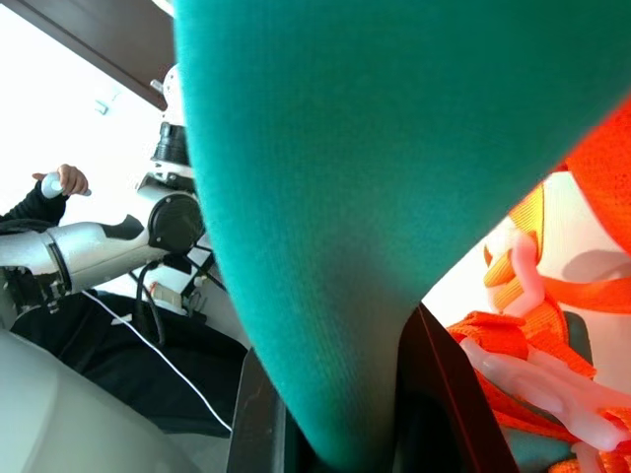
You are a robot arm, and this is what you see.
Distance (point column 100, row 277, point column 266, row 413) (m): 0.34
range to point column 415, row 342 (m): 0.07
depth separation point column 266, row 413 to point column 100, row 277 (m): 0.28
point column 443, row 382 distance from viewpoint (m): 0.06
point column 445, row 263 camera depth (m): 0.06
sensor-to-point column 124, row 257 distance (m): 0.35
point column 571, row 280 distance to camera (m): 0.25
